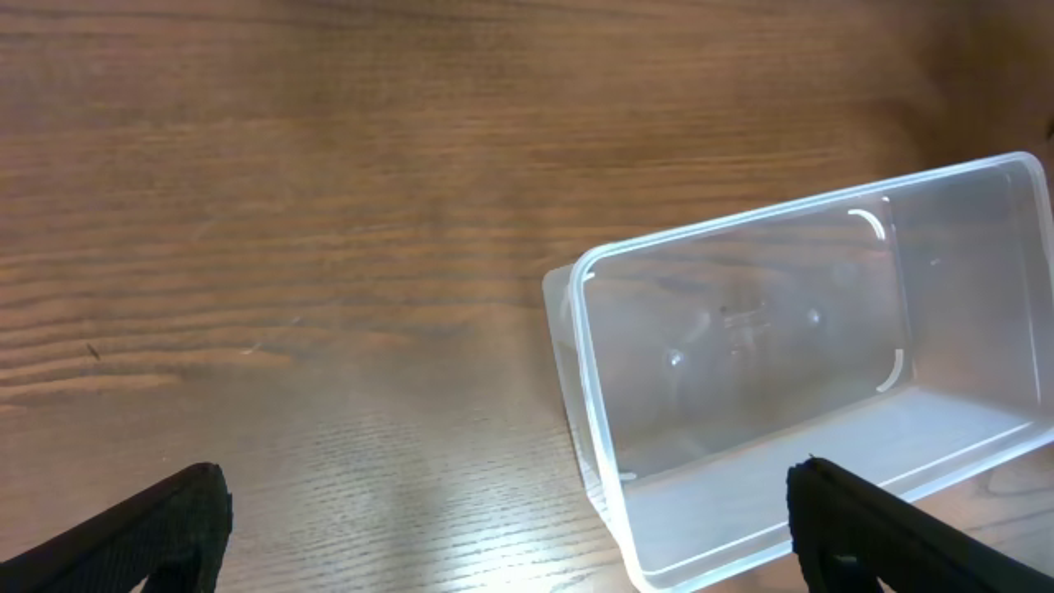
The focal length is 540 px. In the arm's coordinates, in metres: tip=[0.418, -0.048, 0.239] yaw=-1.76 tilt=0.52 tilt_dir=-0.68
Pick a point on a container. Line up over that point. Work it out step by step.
Container: pixel (774, 356)
Spot straight below the gripper: (425, 350)
Gap right in the picture ~ 0.257 m
Gap up in the picture ~ -0.009 m
Picture right, in the arm's axes = (cos(yaw), sin(yaw)) = (cos(-1.76), sin(-1.76)) = (-0.188, -0.982)
Picture up, in the arm's axes = (-sin(yaw), cos(yaw)) = (0.982, -0.188)
Move = gap right * picture right + gap up * picture up = 0.257 * (-0.188, -0.982) + (-0.009) * (0.982, -0.188) = (-0.057, -0.251) m
Target = tip + move = (0.418, -0.048) + (-0.057, -0.251) = (0.361, -0.299) m
Distance to move = sqrt((-0.057)**2 + (-0.251)**2) = 0.257 m
Already lined up (within 0.02 m)? 0.257 >= 0.02, so no
